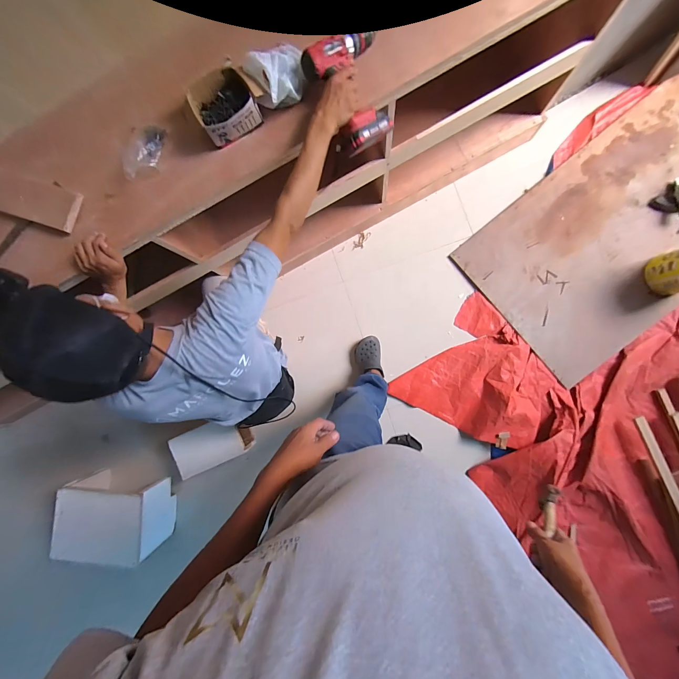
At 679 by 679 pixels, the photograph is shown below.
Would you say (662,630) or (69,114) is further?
(662,630)

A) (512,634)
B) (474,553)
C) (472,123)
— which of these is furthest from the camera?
(472,123)

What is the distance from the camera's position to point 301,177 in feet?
2.167

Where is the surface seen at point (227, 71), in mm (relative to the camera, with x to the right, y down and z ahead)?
(-248, -595, 678)

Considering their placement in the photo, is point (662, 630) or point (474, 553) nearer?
point (474, 553)

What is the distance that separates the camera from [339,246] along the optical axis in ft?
4.483

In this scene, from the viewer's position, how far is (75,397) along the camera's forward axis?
1.512 ft

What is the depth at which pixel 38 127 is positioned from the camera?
74.2cm

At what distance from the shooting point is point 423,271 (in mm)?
1344

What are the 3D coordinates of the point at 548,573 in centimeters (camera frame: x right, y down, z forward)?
(36.1, 40.4, 52.7)

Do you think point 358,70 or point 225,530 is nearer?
point 225,530

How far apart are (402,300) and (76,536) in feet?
5.411

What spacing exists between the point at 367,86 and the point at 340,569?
2.889 feet

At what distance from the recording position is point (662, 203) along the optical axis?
116.4 centimetres

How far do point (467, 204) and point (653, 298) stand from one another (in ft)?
2.595

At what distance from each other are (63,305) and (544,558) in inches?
35.48

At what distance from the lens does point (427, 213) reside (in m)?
1.317

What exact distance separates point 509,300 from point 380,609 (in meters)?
1.317

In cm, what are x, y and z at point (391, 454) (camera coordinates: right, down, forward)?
(6.6, 14.6, 38.7)

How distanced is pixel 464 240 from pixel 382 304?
0.436 meters

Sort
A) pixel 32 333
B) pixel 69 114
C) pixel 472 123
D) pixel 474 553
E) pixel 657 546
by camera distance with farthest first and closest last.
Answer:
1. pixel 657 546
2. pixel 472 123
3. pixel 69 114
4. pixel 32 333
5. pixel 474 553

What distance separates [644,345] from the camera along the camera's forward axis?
46.82 inches

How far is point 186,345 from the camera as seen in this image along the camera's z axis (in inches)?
24.66
